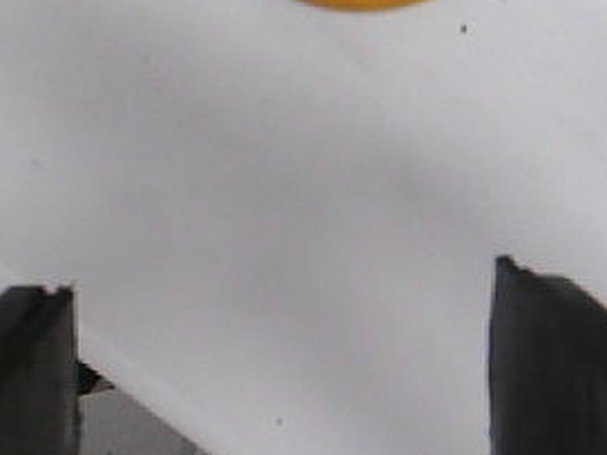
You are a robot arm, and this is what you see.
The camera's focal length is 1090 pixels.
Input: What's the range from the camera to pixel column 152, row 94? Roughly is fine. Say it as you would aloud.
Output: One hundred ninety-one millimetres.
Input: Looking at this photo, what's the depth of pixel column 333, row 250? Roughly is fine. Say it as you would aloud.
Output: Two hundred three millimetres.
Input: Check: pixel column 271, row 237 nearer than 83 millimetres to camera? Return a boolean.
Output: False
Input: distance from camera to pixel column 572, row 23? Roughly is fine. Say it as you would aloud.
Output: One hundred ninety-four millimetres.
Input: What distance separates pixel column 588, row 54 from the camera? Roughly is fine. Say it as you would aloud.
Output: One hundred ninety-six millimetres.
